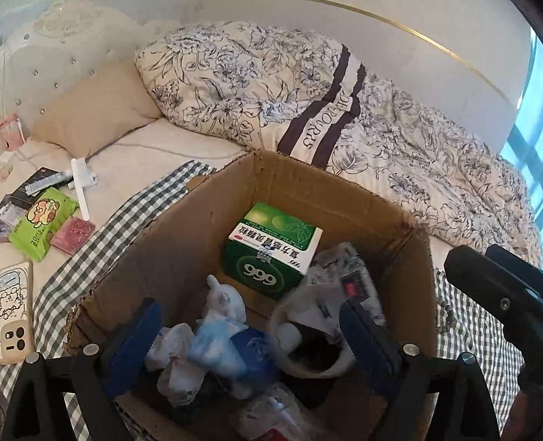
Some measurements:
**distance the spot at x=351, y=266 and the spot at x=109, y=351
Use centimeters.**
Around 22.9 cm, point to point.

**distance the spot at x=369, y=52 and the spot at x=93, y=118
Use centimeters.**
Around 119.7 cm, point to point.

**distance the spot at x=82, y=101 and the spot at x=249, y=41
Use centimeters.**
Around 56.8 cm, point to point.

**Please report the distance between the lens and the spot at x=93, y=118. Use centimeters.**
Somewhere near 46.8 cm.

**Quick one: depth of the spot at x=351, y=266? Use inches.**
9.4 in.

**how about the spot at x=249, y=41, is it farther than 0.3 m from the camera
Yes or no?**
yes

